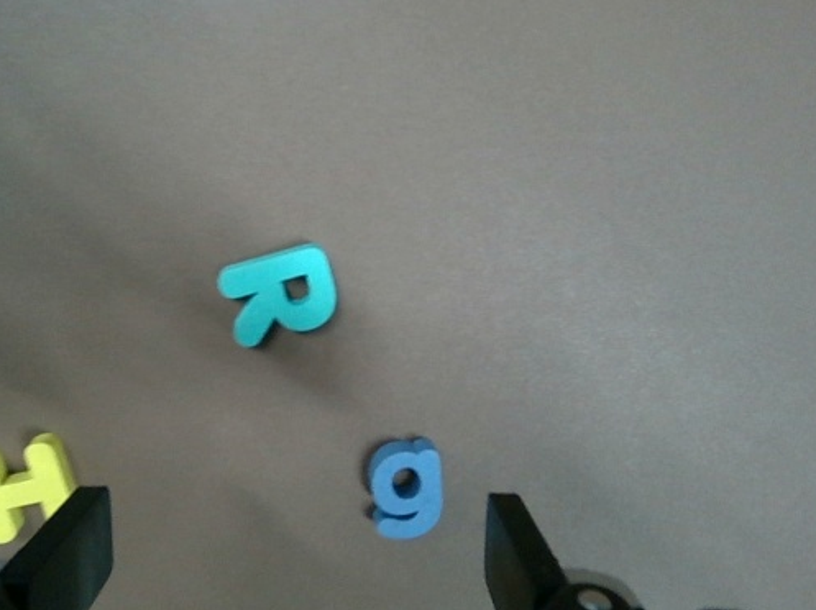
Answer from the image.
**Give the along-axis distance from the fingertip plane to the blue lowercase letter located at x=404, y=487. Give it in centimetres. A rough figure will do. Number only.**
6

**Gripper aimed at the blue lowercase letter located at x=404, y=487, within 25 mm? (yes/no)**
No

